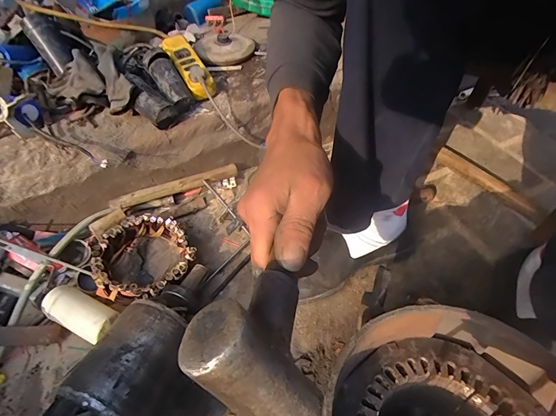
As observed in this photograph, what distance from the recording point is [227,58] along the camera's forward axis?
729mm

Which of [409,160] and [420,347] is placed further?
[409,160]

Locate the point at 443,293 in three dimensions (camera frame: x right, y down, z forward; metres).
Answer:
(0.277, 0.143, 0.532)

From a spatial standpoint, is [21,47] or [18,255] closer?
[18,255]

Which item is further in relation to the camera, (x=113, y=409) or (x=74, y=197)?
(x=74, y=197)

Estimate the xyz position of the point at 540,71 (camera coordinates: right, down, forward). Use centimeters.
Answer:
(34.7, -18.2, 42.1)

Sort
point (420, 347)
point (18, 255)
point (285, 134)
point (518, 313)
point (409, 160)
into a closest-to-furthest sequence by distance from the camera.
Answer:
point (285, 134)
point (420, 347)
point (409, 160)
point (518, 313)
point (18, 255)

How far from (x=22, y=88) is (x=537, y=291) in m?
1.01

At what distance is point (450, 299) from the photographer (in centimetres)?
52.2

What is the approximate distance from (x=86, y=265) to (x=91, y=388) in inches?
11.24

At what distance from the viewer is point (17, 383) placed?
488 millimetres

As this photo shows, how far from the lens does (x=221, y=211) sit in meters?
0.68

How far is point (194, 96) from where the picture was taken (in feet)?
2.17

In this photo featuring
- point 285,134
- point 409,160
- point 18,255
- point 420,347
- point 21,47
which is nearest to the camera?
point 285,134

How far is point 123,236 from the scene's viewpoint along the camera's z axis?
0.59 metres

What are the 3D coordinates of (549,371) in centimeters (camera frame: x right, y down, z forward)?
(22.7, 13.7, 26.6)

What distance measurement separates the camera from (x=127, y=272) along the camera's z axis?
604 millimetres

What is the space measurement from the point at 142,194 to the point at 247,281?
281 millimetres

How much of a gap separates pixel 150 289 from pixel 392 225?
393 mm

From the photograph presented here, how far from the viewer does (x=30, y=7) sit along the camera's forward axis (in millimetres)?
708

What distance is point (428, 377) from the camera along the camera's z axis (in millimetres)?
303

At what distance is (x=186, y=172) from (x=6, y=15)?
2.001ft

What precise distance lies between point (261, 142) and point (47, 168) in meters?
0.41
